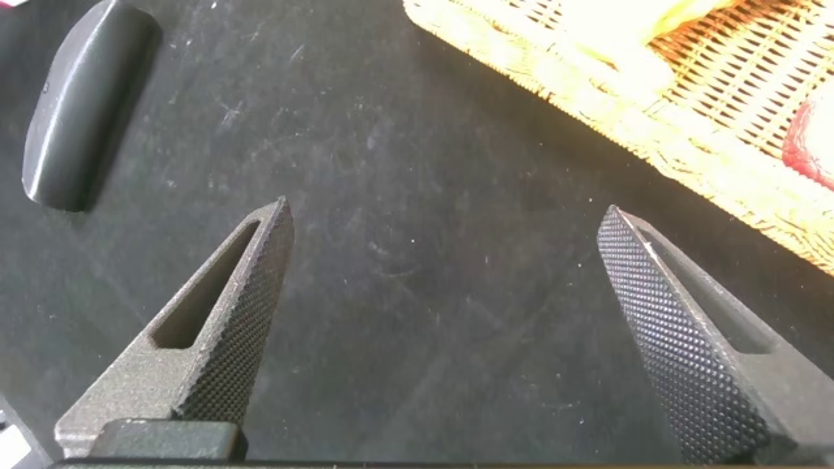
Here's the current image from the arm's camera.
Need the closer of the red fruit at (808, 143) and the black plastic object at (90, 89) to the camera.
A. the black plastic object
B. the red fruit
B
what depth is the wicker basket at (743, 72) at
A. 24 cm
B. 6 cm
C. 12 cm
A
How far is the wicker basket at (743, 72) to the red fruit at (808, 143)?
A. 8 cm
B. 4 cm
A
